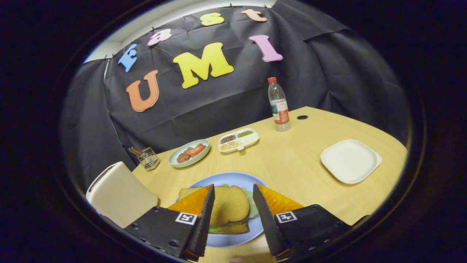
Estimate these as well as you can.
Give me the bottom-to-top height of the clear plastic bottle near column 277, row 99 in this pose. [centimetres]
22.1 cm.
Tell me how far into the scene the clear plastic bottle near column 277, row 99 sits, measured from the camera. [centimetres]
38.3 cm.
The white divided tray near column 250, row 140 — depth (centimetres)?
43.1 cm.
